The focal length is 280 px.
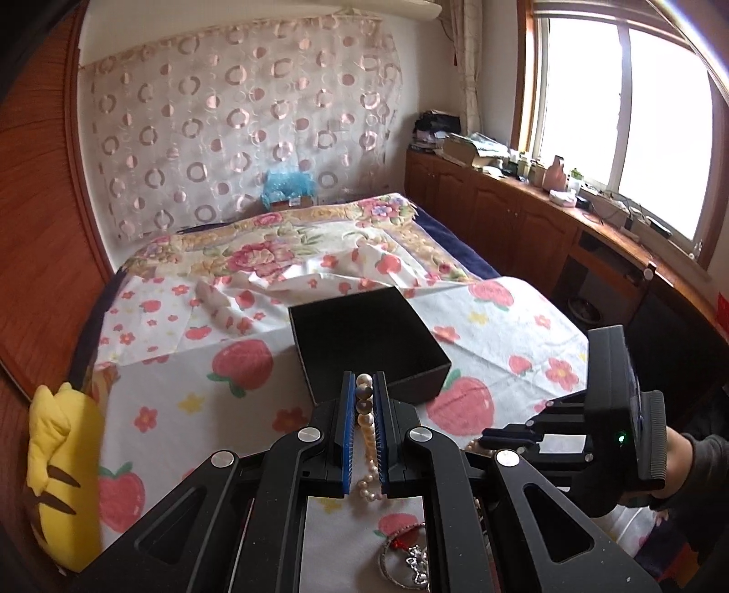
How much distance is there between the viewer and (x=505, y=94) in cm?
136.2

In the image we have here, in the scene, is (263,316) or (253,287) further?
(253,287)

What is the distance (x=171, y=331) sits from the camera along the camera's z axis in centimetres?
65.9

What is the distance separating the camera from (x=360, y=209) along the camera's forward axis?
1361 mm

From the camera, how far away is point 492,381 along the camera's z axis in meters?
0.295

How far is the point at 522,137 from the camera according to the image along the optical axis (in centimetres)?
145.1

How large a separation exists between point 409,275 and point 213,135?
1.653 m

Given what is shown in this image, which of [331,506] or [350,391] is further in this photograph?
[331,506]

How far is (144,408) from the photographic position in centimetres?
23.7

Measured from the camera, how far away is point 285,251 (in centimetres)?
106.5

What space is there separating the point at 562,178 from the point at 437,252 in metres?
0.973

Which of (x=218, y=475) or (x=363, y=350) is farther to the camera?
(x=363, y=350)

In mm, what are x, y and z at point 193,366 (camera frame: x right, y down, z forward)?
(-208, 69, 292)

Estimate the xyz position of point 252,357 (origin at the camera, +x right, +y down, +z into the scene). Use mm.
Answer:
(-132, 56, 311)

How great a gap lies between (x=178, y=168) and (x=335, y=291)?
1.601m

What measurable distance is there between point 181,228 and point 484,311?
2.070 m

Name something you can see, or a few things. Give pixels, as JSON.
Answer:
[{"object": "pearl necklace", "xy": [365, 422]}, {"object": "yellow plush toy", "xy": [64, 461]}]

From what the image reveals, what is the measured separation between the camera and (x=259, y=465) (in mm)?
68
